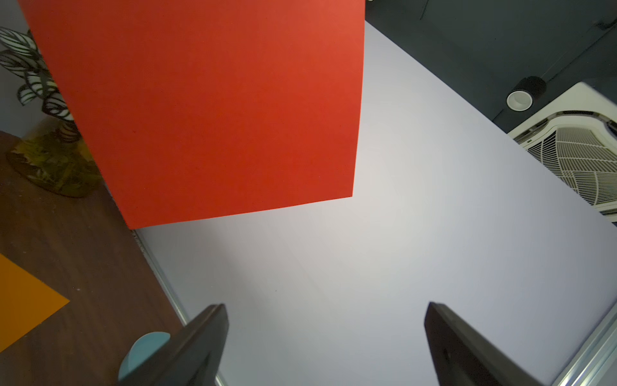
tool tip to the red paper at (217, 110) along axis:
9.3 centimetres.
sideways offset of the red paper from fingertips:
7.0 centimetres to the left.
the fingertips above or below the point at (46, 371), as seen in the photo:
Above.
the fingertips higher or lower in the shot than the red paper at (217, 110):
Lower.
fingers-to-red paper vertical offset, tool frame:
7.0 centimetres up.
